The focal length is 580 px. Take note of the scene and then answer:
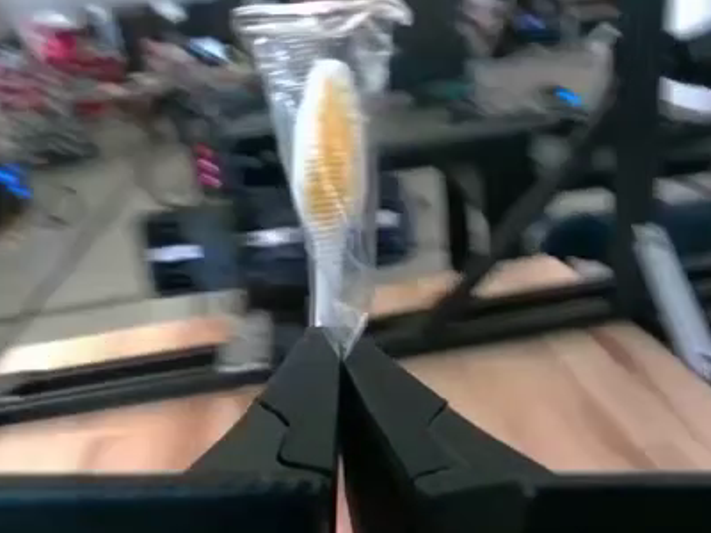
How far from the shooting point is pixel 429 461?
0.206 ft

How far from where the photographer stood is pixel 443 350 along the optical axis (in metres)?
0.697

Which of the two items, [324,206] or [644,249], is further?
[644,249]

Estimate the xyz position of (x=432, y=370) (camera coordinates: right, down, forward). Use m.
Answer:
(0.084, 0.117, 0.666)

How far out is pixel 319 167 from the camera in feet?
0.362

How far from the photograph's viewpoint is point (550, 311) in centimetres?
69.0

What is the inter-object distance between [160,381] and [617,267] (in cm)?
51.6

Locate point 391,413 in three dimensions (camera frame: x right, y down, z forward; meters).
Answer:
(0.004, 0.019, 0.075)

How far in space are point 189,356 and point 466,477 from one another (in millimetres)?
689

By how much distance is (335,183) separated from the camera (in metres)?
0.110

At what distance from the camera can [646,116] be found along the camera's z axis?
1.849 feet

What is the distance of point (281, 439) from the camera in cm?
6.5

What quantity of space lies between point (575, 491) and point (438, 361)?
2.160ft

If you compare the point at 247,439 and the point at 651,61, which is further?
the point at 651,61

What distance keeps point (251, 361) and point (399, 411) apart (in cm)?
62.5

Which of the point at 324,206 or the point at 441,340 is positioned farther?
the point at 441,340

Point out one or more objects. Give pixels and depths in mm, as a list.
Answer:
- wrapped toothbrush (327, 162): 110 mm

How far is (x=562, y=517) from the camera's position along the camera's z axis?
0.124 feet
